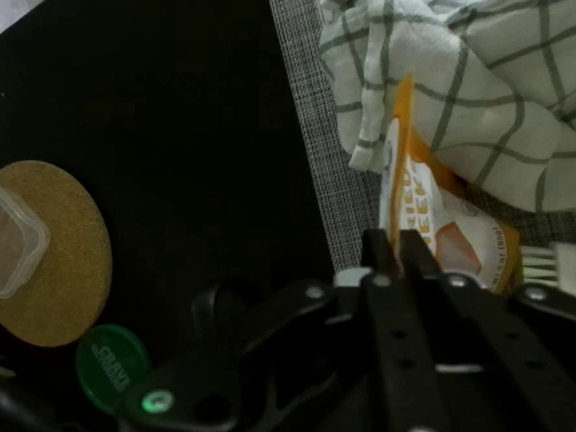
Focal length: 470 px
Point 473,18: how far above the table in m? 0.081 meters
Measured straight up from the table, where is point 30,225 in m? 0.034 meters
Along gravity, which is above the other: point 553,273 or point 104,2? Point 553,273
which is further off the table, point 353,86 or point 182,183 Point 353,86
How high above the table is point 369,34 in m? 0.076 meters
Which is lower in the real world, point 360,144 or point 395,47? Point 360,144
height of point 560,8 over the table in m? 0.081 meters
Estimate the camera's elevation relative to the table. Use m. 0.332 meters
